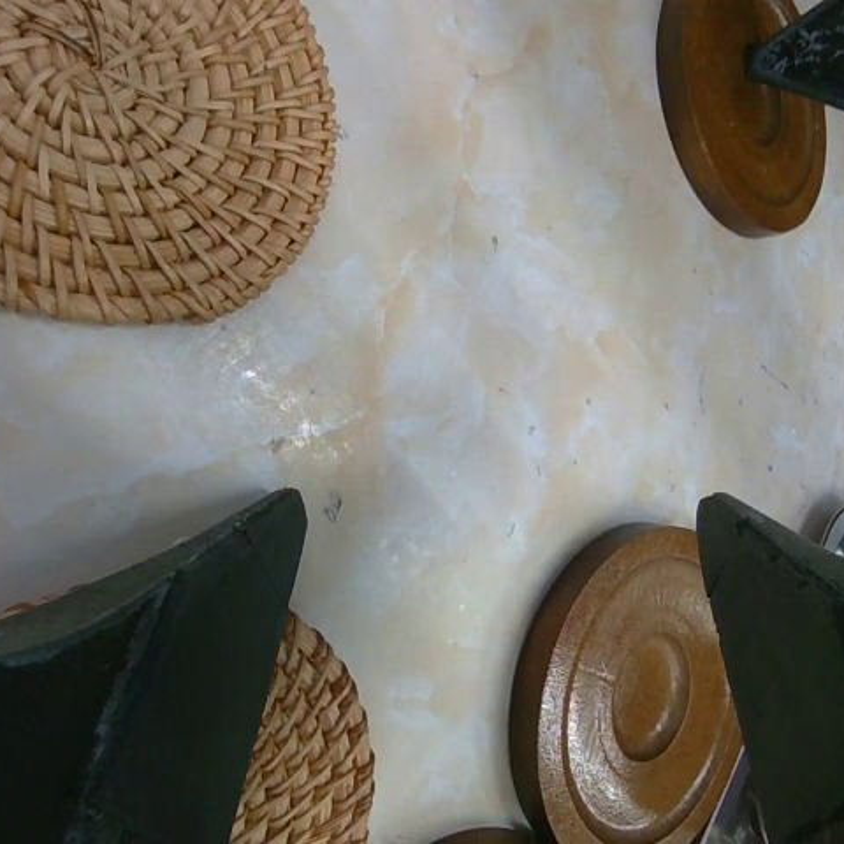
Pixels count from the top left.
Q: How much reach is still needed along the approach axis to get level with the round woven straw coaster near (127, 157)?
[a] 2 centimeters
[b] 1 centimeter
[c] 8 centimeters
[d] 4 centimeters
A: [d]
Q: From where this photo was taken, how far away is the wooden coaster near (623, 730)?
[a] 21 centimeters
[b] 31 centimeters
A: [a]
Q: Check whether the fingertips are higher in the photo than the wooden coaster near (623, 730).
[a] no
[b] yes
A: [b]
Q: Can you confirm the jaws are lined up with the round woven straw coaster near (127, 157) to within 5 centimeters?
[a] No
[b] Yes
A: [a]
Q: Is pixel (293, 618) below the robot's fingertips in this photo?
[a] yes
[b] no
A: [a]
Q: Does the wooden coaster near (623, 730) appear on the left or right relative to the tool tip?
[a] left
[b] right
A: [b]
